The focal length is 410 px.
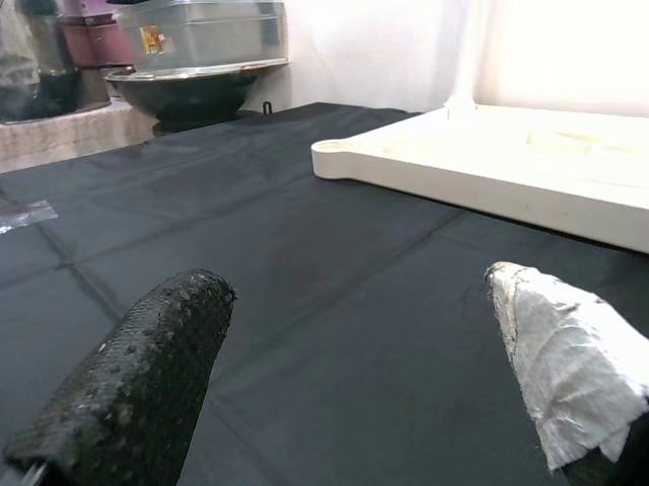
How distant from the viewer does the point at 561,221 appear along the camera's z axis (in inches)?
13.35

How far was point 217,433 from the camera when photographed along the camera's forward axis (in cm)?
19.3

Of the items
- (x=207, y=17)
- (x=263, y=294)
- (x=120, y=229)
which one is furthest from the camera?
(x=207, y=17)

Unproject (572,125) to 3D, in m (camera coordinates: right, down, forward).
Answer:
(0.346, -0.170, 0.594)

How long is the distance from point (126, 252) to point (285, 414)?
0.750 feet

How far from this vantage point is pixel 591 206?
1.047 feet

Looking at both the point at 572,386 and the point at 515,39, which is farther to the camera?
the point at 515,39

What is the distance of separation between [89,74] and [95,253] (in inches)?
37.81

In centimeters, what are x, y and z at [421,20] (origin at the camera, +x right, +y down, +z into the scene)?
(16.2, -40.5, 74.9)

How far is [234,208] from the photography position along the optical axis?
428 mm

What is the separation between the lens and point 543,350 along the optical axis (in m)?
0.075

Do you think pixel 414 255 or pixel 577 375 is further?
pixel 414 255

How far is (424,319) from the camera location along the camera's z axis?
26.2 cm

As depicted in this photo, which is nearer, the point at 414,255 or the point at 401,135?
the point at 414,255

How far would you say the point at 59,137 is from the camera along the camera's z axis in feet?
3.247

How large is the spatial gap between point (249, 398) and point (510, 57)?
2.258 feet

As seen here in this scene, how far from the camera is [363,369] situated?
0.226 m

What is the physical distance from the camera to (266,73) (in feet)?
3.233

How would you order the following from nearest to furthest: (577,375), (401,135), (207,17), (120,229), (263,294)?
(577,375), (263,294), (120,229), (401,135), (207,17)

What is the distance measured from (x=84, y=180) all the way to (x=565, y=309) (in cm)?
58.8

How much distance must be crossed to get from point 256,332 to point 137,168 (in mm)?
408

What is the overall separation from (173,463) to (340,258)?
0.869 ft

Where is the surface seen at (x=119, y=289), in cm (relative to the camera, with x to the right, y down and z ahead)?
(-15.8, 3.5, 30.3)
